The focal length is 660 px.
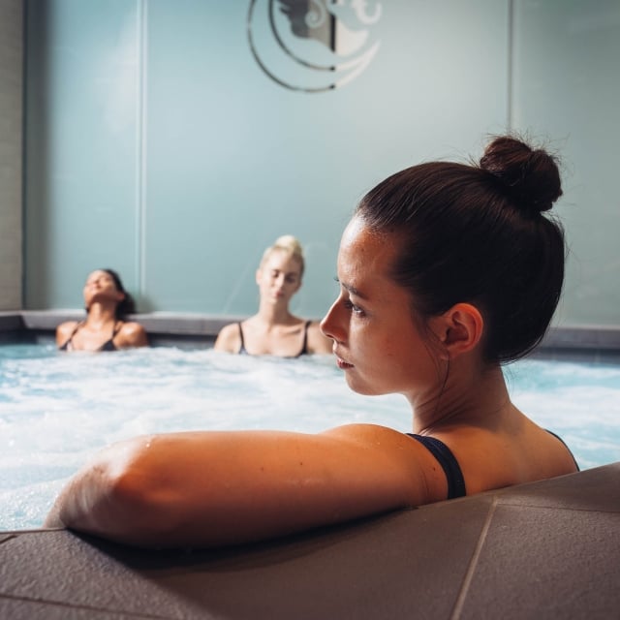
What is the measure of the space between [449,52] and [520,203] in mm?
5141

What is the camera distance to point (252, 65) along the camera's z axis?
6.34 m

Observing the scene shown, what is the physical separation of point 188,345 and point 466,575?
17.1ft

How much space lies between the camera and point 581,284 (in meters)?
5.55

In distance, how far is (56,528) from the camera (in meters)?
0.90

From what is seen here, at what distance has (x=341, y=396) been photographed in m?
3.49

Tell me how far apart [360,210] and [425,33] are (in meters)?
5.28

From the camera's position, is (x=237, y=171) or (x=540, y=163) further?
(x=237, y=171)

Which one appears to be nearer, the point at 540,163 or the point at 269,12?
the point at 540,163

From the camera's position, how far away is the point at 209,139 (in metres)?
6.50

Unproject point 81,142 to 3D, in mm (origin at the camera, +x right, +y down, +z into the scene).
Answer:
(-2390, -1751, 6910)

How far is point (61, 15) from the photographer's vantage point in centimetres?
686

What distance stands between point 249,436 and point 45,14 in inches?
289

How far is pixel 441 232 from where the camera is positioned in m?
1.09

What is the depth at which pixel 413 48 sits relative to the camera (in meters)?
5.92

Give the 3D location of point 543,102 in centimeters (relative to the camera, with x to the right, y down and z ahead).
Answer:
(200, -178, 564)

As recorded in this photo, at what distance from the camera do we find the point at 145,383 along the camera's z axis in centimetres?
384

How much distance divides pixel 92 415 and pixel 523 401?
2197 millimetres

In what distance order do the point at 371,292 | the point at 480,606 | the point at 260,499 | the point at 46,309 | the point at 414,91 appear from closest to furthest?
1. the point at 480,606
2. the point at 260,499
3. the point at 371,292
4. the point at 414,91
5. the point at 46,309

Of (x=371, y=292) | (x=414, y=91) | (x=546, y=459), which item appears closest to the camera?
(x=371, y=292)

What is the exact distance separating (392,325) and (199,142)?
5.79 metres

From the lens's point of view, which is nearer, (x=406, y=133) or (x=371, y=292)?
(x=371, y=292)

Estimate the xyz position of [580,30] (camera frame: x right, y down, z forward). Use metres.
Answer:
(2.27, -2.34, 5.52)
